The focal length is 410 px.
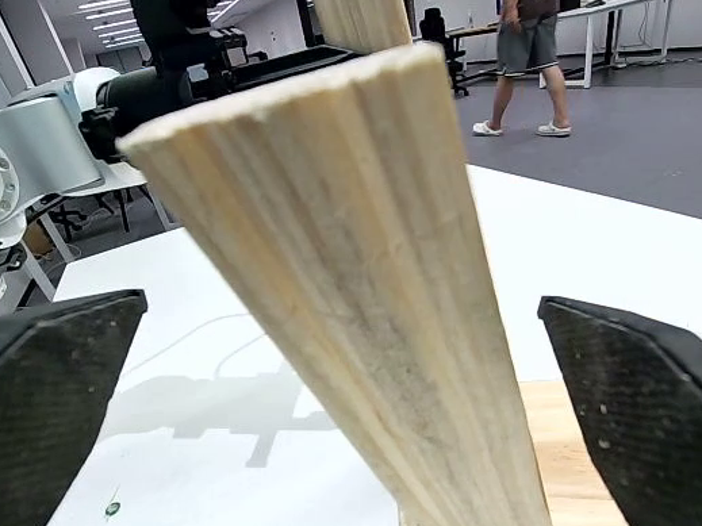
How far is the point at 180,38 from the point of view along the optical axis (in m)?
0.188

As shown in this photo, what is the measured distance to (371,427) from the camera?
84mm

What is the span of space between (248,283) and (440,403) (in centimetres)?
4.3

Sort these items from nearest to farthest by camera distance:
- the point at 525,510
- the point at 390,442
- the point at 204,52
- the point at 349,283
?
the point at 349,283 → the point at 390,442 → the point at 525,510 → the point at 204,52

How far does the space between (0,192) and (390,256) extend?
26.6 cm

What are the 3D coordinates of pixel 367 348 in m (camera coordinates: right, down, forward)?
(0.003, 0.015, 0.070)

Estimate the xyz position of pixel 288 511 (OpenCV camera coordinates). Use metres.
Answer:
(-0.037, 0.150, 0.242)

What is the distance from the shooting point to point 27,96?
0.770ft

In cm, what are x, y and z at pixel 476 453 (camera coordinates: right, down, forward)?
(2.7, 4.1, 8.8)

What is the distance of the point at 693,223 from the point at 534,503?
451 millimetres

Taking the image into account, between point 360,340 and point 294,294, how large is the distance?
0.014 meters

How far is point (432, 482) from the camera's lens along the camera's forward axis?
0.312 ft

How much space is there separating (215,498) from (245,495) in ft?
0.065

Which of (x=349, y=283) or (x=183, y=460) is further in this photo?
(x=183, y=460)

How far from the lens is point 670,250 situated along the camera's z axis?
0.399 metres

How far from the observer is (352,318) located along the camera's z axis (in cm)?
6.6

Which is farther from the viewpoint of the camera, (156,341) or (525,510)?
(156,341)

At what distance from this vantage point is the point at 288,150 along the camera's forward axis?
2.05 inches

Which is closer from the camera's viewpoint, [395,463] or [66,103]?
[395,463]

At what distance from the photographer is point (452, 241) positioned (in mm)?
64

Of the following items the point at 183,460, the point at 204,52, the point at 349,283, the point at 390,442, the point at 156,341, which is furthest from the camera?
the point at 156,341

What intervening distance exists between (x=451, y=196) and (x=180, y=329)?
17.40 inches

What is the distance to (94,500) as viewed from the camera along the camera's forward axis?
267mm
